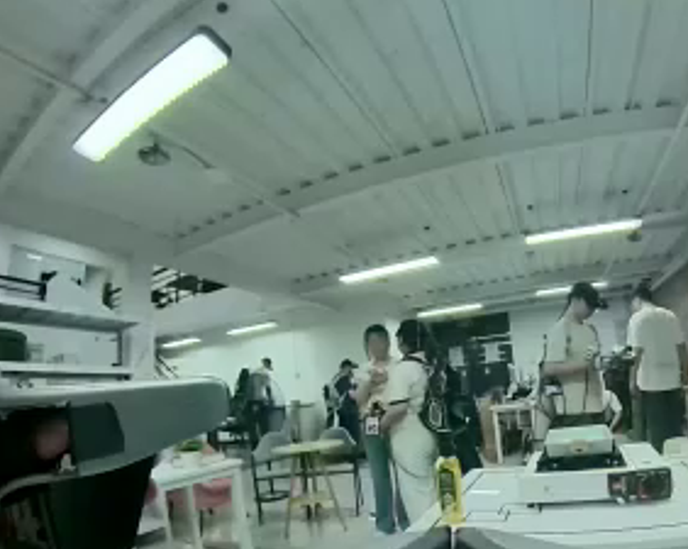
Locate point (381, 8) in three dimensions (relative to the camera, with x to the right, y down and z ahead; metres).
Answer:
(0.128, -1.475, 1.875)

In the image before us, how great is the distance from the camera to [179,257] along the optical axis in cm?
451.3

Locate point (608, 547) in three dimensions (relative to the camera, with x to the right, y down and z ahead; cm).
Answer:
(45.5, 49.2, 42.4)

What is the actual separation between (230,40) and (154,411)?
8.104ft

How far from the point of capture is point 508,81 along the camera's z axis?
2.264 m

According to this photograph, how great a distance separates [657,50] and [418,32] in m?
1.555

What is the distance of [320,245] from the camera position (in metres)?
4.889

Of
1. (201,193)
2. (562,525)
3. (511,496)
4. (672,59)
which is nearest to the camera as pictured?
(562,525)

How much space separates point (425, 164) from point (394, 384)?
183.0 cm

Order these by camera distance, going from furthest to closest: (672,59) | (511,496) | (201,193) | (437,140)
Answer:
1. (201,193)
2. (437,140)
3. (672,59)
4. (511,496)

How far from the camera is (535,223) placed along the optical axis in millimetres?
4280

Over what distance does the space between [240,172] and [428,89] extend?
1784mm

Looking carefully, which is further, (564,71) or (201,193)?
(201,193)

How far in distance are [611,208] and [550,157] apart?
1558 millimetres

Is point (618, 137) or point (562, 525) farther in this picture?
point (618, 137)

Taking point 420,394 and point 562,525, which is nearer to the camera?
point 562,525

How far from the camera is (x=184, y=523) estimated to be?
3222 millimetres

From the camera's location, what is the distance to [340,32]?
6.727 ft

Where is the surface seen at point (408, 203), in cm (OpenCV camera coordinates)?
(67.3, -77.5, 394.7)

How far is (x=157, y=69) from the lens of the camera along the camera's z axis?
1762 millimetres

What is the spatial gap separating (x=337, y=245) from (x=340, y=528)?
131.32 inches

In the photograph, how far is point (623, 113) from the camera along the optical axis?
2.242 meters

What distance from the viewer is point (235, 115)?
2.710 meters
